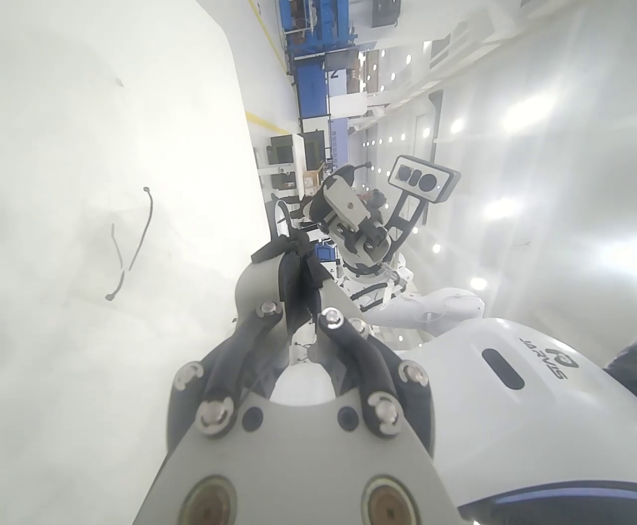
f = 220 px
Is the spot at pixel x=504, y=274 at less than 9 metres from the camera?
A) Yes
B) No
A) Yes
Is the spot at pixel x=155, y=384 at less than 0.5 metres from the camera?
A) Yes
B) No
A) Yes
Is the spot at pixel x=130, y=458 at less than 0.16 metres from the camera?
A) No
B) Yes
A) No
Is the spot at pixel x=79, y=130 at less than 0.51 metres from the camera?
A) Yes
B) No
A) Yes
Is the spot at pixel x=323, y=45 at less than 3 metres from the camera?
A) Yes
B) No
B) No
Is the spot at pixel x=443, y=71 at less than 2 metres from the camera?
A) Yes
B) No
B) No
